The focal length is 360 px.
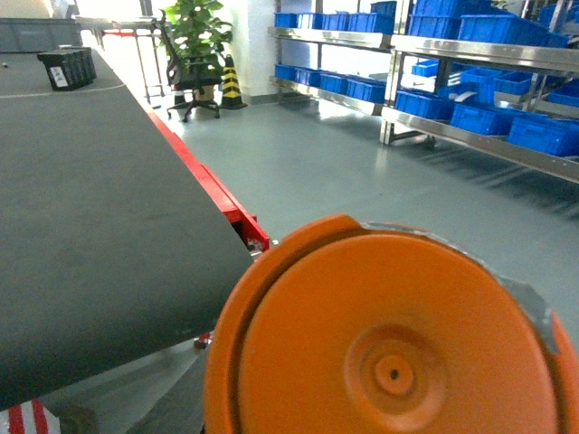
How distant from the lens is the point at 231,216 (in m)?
0.602

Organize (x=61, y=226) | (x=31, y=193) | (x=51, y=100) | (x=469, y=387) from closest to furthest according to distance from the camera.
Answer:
(x=469, y=387) → (x=61, y=226) → (x=31, y=193) → (x=51, y=100)

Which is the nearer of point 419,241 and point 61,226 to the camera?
point 419,241

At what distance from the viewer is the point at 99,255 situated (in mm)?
492

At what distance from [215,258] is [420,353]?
449mm

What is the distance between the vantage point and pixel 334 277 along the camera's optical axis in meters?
0.073

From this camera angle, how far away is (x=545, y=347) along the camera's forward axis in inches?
2.59

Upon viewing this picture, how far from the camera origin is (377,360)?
6.9 cm

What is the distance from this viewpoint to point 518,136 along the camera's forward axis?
235.8cm

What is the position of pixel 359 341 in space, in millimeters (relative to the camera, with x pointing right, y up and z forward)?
(13, -23, 71)

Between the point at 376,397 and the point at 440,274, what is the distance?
0.026 metres

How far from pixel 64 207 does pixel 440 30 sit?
276.3cm

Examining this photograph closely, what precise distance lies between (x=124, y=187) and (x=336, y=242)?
691mm

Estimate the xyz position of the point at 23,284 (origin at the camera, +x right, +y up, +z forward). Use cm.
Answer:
(-32.8, -7.1, 43.7)

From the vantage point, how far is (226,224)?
1.854 feet

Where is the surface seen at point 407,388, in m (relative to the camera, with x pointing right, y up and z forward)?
(0.020, -0.029, 0.065)

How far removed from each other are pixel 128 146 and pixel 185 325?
591 millimetres

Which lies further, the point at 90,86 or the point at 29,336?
the point at 90,86

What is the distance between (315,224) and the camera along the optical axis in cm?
7.7

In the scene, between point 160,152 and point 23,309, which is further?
point 160,152

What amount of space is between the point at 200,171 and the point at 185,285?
0.355 m

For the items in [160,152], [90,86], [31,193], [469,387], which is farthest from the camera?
[90,86]

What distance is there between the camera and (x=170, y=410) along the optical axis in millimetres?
72
